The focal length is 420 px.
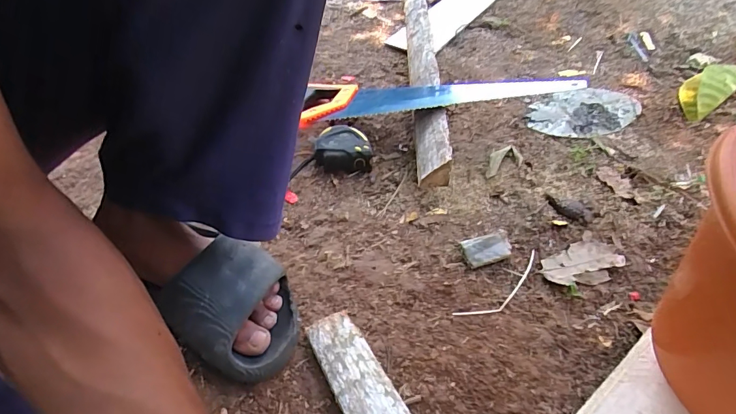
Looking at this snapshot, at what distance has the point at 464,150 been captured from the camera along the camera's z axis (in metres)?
0.636

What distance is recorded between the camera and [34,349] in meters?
0.232

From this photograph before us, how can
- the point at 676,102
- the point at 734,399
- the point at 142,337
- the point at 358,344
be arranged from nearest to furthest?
the point at 142,337
the point at 734,399
the point at 358,344
the point at 676,102

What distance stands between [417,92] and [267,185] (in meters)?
0.365

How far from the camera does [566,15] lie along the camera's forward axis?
3.111 ft

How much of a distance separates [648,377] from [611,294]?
0.160 meters

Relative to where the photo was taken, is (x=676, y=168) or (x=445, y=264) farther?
(x=676, y=168)

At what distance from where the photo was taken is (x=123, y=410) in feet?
0.797

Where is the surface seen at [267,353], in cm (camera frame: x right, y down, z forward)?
(-9.9, 14.3, 41.0)

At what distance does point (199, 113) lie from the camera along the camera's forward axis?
30.3 cm

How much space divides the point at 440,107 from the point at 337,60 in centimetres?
30.2

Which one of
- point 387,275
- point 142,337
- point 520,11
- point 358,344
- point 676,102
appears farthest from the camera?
point 520,11

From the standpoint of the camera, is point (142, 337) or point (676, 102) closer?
point (142, 337)

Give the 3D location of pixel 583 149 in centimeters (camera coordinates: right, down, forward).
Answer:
(33.0, -8.7, 64.1)

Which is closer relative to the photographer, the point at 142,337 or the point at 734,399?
the point at 142,337

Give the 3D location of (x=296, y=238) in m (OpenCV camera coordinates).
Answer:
(-0.090, 0.039, 0.527)

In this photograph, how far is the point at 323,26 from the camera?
90.5cm

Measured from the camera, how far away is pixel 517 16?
3.002 ft

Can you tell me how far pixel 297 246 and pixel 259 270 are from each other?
0.086 metres

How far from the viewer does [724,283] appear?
30.6 cm

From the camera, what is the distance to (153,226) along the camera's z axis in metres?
0.402

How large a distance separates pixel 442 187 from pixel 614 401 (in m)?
0.325

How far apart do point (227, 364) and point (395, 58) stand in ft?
2.062
